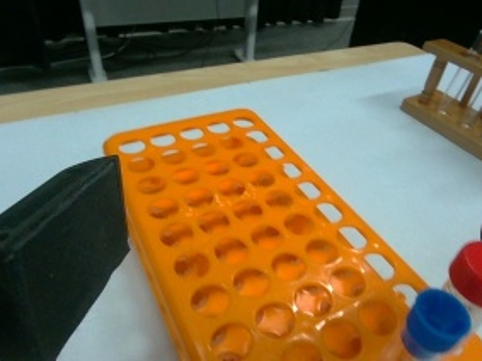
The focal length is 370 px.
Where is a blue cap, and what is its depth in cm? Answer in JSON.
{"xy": [438, 324], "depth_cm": 10.9}
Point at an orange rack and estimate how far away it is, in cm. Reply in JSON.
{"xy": [283, 285], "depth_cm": 18.6}
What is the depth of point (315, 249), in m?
0.21
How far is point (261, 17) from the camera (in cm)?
238.6
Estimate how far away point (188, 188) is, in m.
0.23
